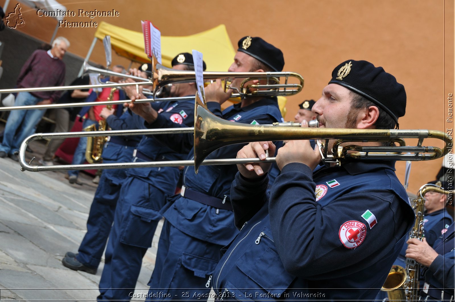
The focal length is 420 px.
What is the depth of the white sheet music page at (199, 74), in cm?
171.3
